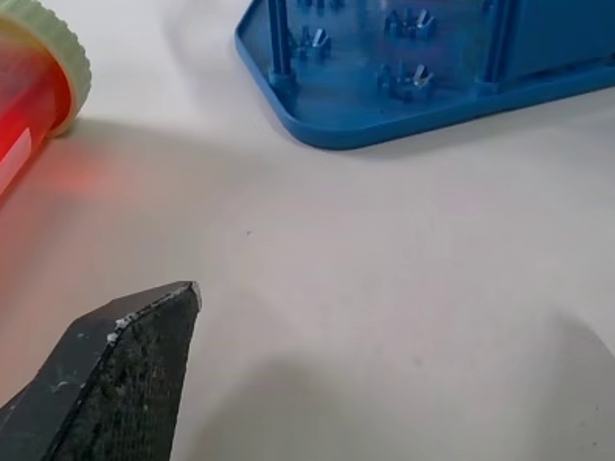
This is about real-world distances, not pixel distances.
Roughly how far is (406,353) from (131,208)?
2.71 inches

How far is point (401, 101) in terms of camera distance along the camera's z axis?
0.16m

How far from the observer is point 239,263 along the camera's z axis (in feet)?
0.41

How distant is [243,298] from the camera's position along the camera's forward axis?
117 millimetres

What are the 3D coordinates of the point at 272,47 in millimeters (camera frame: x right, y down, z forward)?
(-9, -48, 165)

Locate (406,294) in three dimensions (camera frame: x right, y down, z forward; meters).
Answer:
(0.019, 0.012, 0.117)

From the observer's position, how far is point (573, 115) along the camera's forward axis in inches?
6.35

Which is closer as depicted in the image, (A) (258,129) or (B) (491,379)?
(B) (491,379)

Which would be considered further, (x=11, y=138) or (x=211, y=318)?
(x=11, y=138)

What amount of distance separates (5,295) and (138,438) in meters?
0.06

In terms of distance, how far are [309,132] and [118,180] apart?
4.6 cm

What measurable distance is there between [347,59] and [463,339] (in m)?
0.10

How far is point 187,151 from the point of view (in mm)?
153

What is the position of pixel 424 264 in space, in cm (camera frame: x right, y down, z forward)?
(2.3, 0.7, 12.2)

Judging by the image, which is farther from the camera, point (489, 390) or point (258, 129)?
point (258, 129)

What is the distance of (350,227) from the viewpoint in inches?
5.13

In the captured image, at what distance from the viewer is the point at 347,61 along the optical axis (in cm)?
17.6

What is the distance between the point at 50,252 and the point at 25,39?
0.177 ft

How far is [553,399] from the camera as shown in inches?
3.87

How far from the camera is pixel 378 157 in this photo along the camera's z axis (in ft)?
0.49

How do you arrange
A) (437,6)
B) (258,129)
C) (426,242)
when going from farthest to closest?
(437,6)
(258,129)
(426,242)

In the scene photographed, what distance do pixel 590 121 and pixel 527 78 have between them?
2.0 cm

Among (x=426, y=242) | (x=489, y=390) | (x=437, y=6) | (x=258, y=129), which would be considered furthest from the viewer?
(x=437, y=6)
